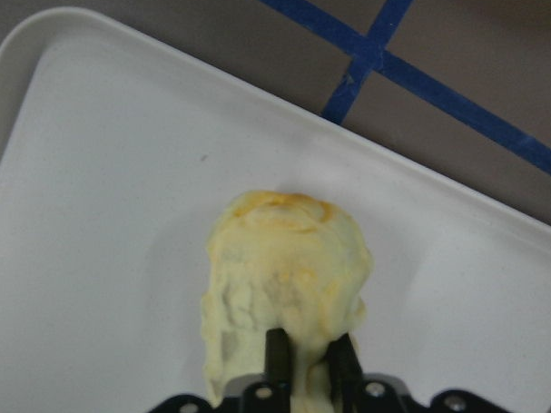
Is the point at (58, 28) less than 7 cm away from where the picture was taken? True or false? False
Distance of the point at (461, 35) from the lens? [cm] It's 18.0 cm away.
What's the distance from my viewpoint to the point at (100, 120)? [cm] I'd say 18.5 cm.
